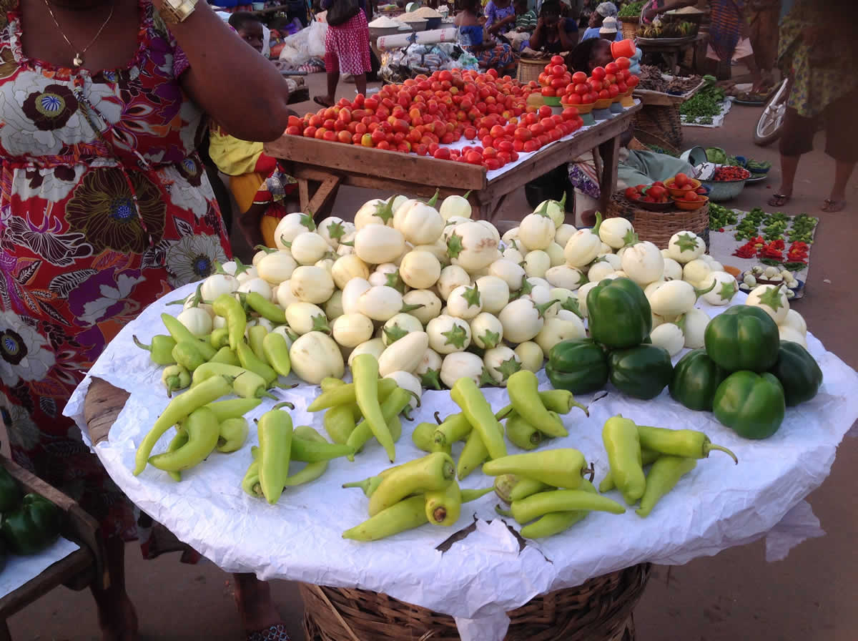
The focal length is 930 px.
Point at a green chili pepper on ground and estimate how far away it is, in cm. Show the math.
Pixel: (561, 504)
Edge pixels: (510, 507), (623, 507)
Size in pixels = 623 - 510 = 113 px
Real size ~ 12.2 cm
Distance from the camera = focal length * real size / size in pixels = 930 * 12.2 / 113 = 100.4 cm
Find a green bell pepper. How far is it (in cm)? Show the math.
Pixel: (742, 339)
Edge pixels: (704, 334), (778, 345)
Size in pixels = sqrt((778 - 704)**2 + (345 - 334)**2) = 75 px
Real size ~ 8.6 cm
Distance from the camera = focal length * real size / size in pixels = 930 * 8.6 / 75 = 106.6 cm
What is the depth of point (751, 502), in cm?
102.7
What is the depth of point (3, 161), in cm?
123.2
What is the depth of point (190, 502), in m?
1.04
